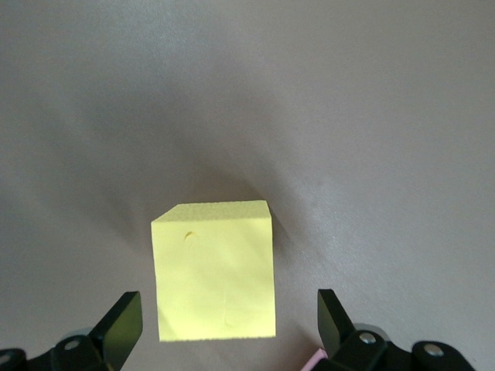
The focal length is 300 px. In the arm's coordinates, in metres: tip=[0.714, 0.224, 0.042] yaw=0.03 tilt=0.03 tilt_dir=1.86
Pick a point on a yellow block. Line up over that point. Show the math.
Yellow block: at (212, 247)
Going straight down, the gripper lands at: (229, 295)
Offset right in the image ≈ -0.007 m
Offset up in the image ≈ 0.030 m
Image right, in the arm's axes = (cos(yaw), sin(yaw)) = (cos(0.03), sin(0.03)) = (1.000, 0.030)
Image up, in the arm's axes = (-sin(yaw), cos(yaw)) = (-0.030, 1.000)
Move = offset right × image right + offset up × image up = -0.007 × (1.000, 0.030) + 0.030 × (-0.030, 1.000) = (-0.008, 0.030) m
New position = tip + move = (0.714, 0.224) + (-0.008, 0.030) = (0.706, 0.254) m
Distance to move = √((-0.008)² + 0.030²) = 0.031 m
Already lined up (within 0.02 m)? 0.031 ≥ 0.02, so no
